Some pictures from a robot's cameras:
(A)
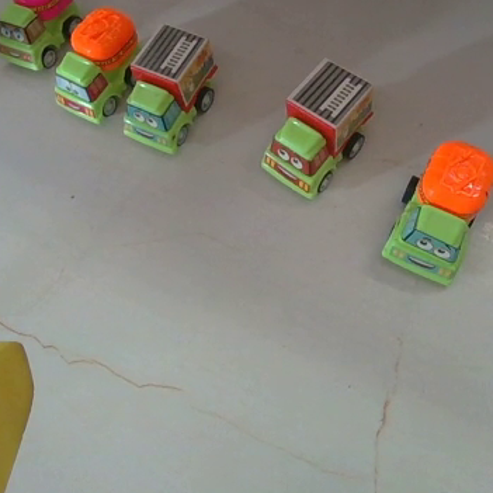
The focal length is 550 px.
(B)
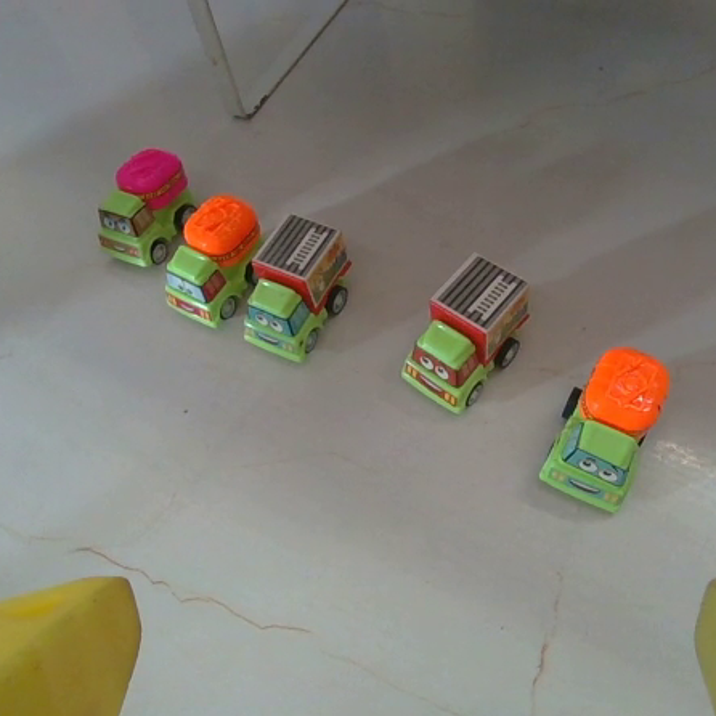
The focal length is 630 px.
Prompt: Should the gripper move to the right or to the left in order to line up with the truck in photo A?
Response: right

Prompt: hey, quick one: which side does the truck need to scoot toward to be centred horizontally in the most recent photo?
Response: left

